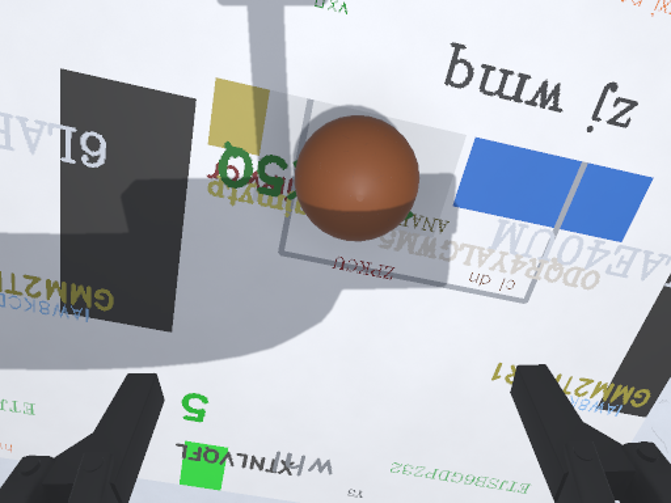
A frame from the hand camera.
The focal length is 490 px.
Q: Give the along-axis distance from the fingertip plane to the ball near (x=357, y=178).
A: 112 millimetres
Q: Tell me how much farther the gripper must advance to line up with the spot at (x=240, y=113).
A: 181 millimetres
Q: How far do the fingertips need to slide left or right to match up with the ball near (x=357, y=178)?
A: right 11 millimetres
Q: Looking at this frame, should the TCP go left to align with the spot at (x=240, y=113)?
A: yes
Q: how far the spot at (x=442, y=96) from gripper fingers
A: 195 millimetres
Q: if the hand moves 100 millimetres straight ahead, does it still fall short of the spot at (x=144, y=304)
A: yes
